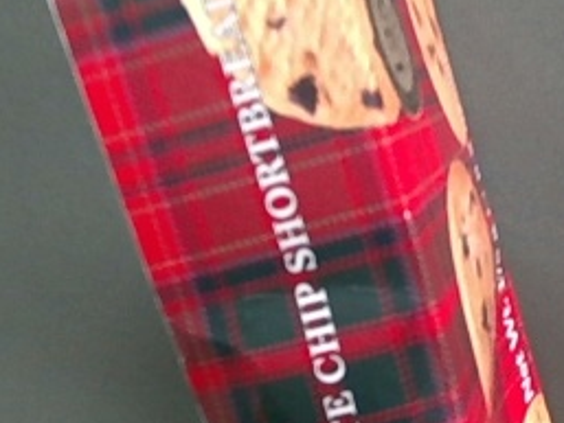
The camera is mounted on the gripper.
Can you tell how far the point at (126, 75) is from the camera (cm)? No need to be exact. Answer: 12 cm
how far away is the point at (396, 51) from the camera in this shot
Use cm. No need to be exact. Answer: 13 cm
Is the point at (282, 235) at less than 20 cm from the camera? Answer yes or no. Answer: yes
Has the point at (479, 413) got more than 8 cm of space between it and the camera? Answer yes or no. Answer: yes
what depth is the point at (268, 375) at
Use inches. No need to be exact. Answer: 5 in
